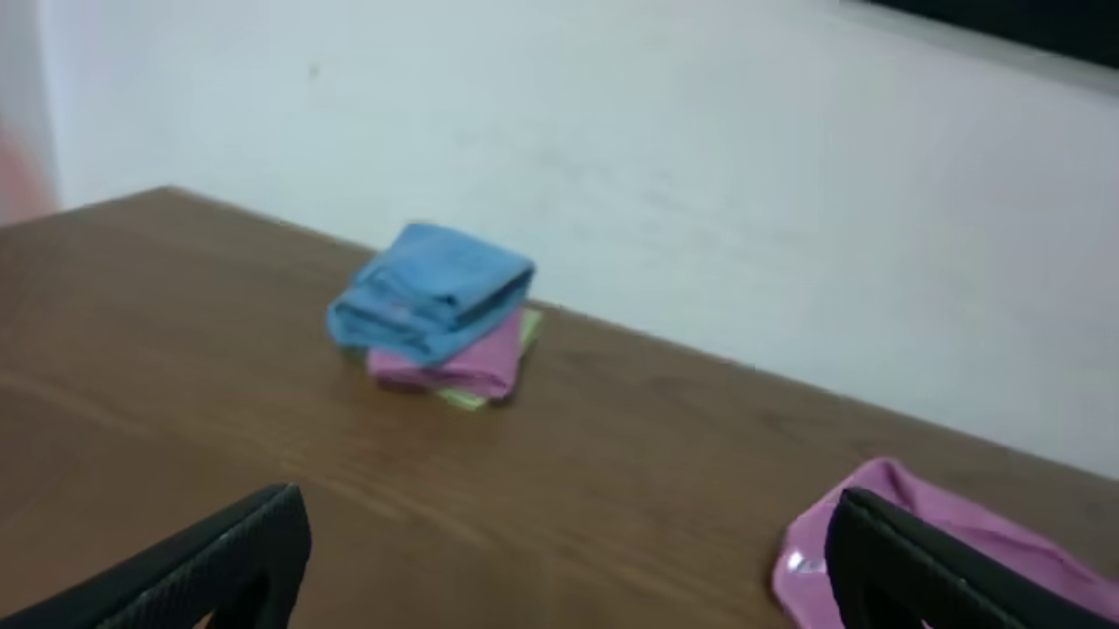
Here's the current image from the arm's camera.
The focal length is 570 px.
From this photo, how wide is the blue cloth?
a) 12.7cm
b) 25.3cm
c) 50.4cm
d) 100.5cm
a)
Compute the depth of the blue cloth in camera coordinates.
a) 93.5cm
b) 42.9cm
b)
